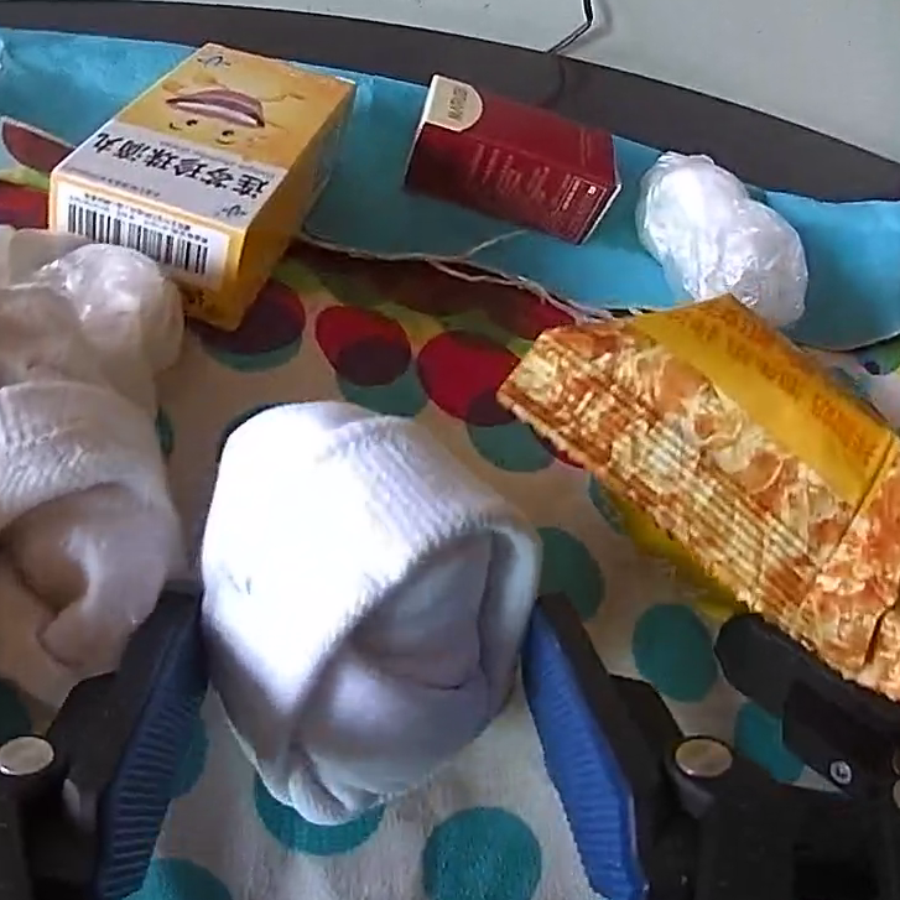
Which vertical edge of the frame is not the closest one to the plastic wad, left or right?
Left.
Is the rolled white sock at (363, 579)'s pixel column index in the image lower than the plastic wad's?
Yes.
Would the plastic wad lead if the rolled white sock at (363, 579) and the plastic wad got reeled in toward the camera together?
No.
